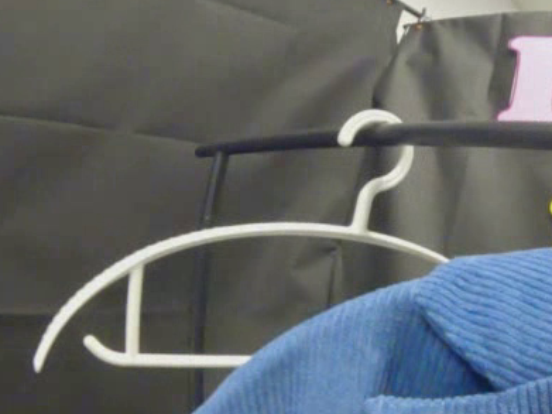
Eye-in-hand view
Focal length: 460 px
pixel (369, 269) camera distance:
98.0cm
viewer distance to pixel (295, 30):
117.2cm
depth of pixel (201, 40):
103.7cm
